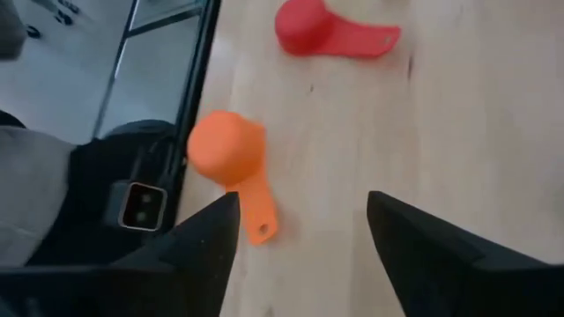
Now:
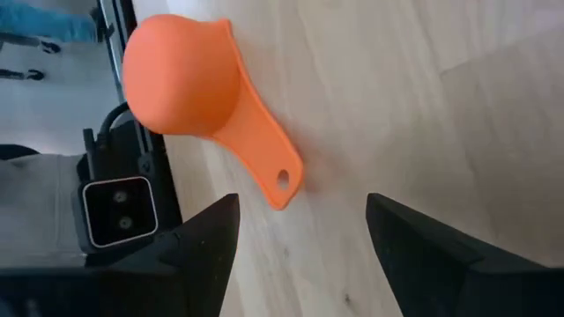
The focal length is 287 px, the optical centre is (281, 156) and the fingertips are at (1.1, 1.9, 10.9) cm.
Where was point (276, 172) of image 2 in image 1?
[260, 224]
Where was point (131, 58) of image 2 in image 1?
[205, 127]
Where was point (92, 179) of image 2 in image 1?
[134, 179]
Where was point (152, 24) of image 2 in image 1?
[224, 115]
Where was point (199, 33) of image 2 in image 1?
[247, 129]
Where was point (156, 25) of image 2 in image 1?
[226, 117]
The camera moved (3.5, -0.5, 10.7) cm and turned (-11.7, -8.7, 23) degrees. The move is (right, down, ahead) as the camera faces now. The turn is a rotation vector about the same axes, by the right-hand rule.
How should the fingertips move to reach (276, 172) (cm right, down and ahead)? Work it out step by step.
In image 1: (260, 224)
Lens distortion: small
Without the rotation = (260, 224) rotated by (11.7, 8.7, -23) degrees = (319, 160)
Disparity in x = 319 - 276 = 43 px
Pixels from centre = 319 - 281 = 38 px
Depth = (focal length · move right - pixels from centre · move ahead) / disparity = (287 · 3.5 - 38 · 10.7) / 43 = (1004.5 - 406.6) / 43 = 597.9 / 43 = 13.9 cm
Right of the camera = (x - centre x) · depth / focal length = (276 - 281) · 13.9 / 287 = -0.2 cm
Down from the camera = (y - centre y) · depth / focal length = (172 - 156) · 13.9 / 287 = 0.8 cm
From the fingertips = (right, down, depth) - fingertips = (-0.2, 0.8, 13.9) - (1.1, 1.9, 10.9) = (-1.3, -1.1, 3.0) cm
Between the fingers? no
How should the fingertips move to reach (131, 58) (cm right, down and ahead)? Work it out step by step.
In image 1: (205, 127)
Lens distortion: small
Without the rotation = (205, 127) rotated by (11.7, 8.7, -23) degrees = (231, 93)
Disparity in x = 231 - 131 = 100 px
Pixels from centre = 231 - 281 = -50 px
Depth = (focal length · move right - pixels from centre · move ahead) / disparity = (287 · 3.5 - (-50) · 10.7) / 100 = (1004.5 - (-535)) / 100 = 1539.5 / 100 = 15.4 cm
Right of the camera = (x - centre x) · depth / focal length = (131 - 281) · 15.4 / 287 = -8.0 cm
Down from the camera = (y - centre y) · depth / focal length = (58 - 156) · 15.4 / 287 = -5.3 cm
From the fingertips = (right, down, depth) - fingertips = (-8.0, -5.3, 15.4) - (1.1, 1.9, 10.9) = (-9.1, -7.2, 4.5) cm
Between the fingers? no
